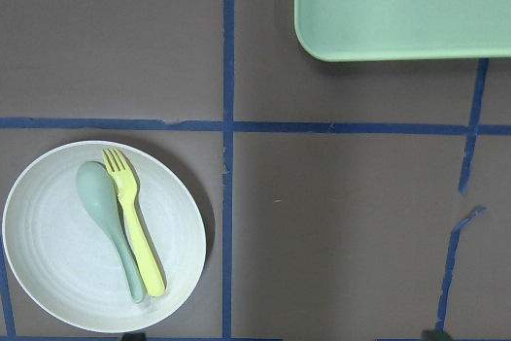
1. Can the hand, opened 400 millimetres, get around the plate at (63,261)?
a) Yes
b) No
a
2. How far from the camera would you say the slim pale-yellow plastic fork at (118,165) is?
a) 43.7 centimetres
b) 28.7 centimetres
a
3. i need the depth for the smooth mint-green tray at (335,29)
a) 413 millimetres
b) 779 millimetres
a
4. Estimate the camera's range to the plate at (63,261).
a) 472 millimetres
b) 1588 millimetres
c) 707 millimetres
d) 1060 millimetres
a
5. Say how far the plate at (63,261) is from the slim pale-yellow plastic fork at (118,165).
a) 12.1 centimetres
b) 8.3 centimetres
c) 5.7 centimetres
a
